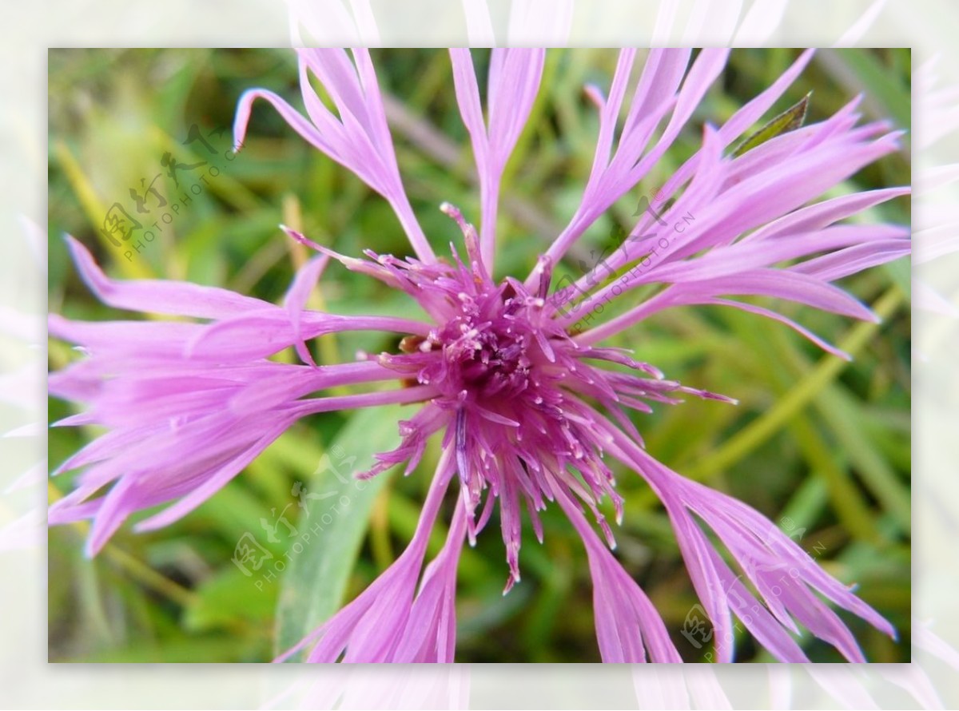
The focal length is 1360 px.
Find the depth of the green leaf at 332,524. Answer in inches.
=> 3.7 in
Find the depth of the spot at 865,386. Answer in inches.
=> 4.2 in
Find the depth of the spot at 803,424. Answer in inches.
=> 4.1 in
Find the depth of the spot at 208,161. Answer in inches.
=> 3.9 in
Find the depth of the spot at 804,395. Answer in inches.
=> 4.1 in
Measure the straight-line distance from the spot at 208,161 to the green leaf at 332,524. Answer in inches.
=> 1.1 in
